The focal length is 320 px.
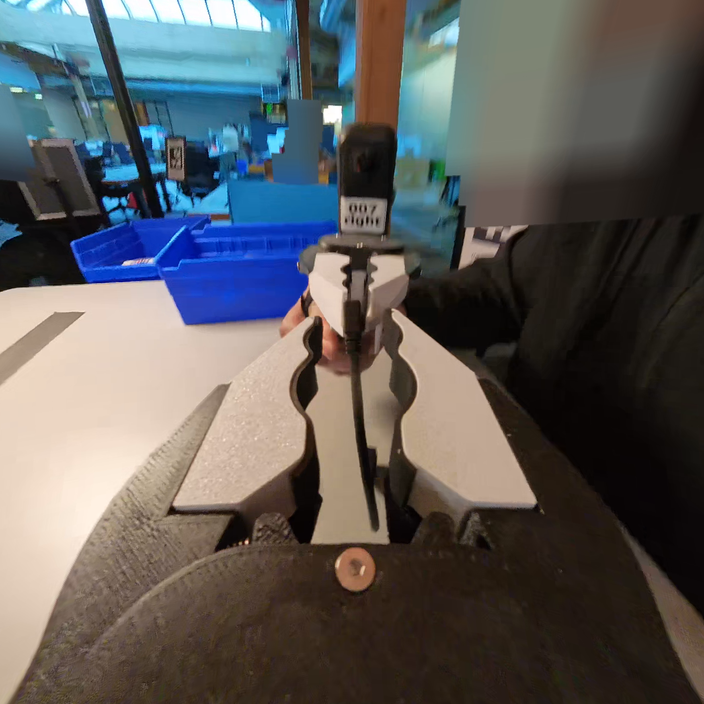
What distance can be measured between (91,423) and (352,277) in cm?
30.4

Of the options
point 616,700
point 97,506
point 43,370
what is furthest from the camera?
point 43,370

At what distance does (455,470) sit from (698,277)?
0.302m

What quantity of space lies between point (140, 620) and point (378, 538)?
0.217 metres

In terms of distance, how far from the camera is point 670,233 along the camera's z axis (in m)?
0.263

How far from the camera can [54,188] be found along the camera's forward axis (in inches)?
56.02

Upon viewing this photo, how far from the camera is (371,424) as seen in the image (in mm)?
327

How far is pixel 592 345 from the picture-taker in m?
0.302

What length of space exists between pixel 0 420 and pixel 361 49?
1.764 m

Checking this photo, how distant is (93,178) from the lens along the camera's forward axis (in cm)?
178.8

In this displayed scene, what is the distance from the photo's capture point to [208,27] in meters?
4.895

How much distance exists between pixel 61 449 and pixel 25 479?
0.104 ft

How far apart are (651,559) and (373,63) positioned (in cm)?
181.2

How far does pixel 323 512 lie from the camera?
250mm

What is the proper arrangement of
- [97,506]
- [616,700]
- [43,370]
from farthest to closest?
[43,370] → [97,506] → [616,700]

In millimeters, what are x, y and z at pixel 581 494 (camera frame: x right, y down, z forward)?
(46, 29, 65)

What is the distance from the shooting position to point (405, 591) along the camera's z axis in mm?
48

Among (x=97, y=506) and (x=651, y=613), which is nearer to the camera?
(x=651, y=613)

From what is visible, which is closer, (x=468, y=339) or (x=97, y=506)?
(x=97, y=506)

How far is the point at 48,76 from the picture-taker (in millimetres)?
4753

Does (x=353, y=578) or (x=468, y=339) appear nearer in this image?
(x=353, y=578)

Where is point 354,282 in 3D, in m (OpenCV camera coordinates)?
(0.002, -0.055, 0.256)

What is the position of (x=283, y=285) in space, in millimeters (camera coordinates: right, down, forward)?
(-101, -99, 482)
